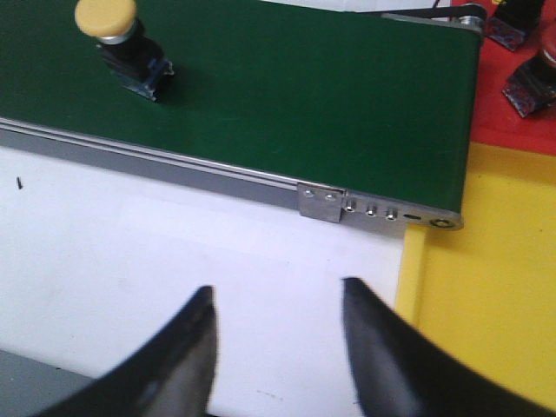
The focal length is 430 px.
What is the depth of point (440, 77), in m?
0.318
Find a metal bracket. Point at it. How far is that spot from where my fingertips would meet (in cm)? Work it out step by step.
Where the fingertips would meet: pixel (286, 315), depth ≈ 11.7 cm
Metal bracket: pixel (319, 200), depth ≈ 31.5 cm
Forward = object depth - fingertip depth = 31.5 - 11.7 = 19.8 cm
Right of the fingertips ≈ 3.0 cm
Down from the fingertips ≈ -3.1 cm
Straight-line distance = √(forward² + right² + down²) = √(19.8² + 3.0² + (-3.1)²) = 20.3 cm
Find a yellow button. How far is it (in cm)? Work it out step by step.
Location: (99, 17)
Edge pixels: (75, 18), (134, 18)
Span in pixels = 134 - 75 = 59 px
Physical span ≈ 3.6 cm
Depth = focal length · physical span / span in pixels = 430 · 3.6 / 59 = 26.2 cm
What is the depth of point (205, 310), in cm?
9.7
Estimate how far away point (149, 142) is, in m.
0.319
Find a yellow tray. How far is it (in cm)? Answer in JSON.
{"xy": [478, 288], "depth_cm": 32.7}
